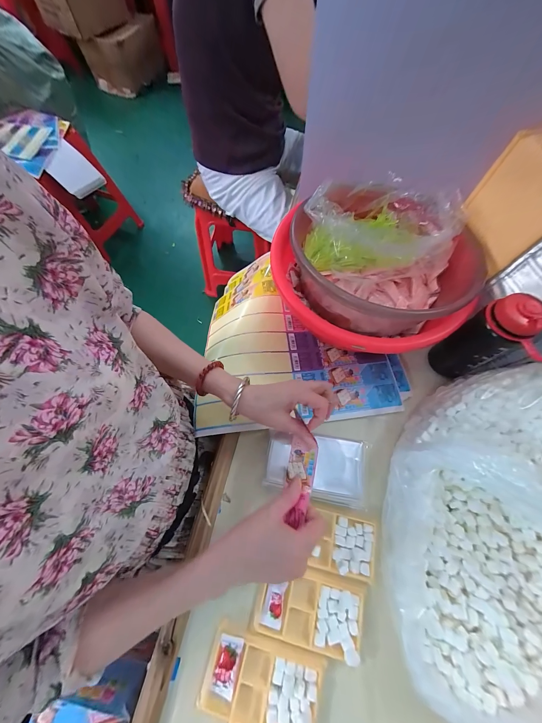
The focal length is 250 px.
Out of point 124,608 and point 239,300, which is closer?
point 124,608

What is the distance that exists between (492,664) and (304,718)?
215mm

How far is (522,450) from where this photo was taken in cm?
31.6

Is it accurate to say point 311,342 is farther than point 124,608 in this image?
Yes

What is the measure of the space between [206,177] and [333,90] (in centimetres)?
39.8

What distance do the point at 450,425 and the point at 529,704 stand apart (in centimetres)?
27.5

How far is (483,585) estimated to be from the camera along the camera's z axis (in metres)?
0.309

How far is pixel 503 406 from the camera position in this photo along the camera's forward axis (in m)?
0.332

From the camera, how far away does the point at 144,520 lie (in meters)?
0.245

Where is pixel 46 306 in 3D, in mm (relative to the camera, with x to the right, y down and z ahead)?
(-156, -38, 175)

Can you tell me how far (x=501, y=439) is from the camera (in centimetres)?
32.5

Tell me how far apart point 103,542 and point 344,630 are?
12.25 inches

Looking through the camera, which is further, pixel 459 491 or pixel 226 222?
pixel 226 222

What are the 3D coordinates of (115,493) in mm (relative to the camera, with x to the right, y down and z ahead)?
(-143, 121, 230)

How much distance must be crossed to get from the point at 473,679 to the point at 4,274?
562 mm

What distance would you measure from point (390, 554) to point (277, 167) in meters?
1.031

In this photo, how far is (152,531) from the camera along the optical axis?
0.288m

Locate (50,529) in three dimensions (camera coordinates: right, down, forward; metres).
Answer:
(-0.155, 0.118, 0.176)

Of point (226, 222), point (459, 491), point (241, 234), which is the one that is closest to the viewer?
point (459, 491)

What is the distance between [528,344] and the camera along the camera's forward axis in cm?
31.1

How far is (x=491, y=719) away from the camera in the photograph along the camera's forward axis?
0.822 feet

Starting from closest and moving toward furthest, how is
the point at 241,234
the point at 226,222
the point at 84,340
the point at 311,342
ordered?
the point at 84,340 < the point at 311,342 < the point at 226,222 < the point at 241,234

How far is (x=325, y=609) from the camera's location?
321mm
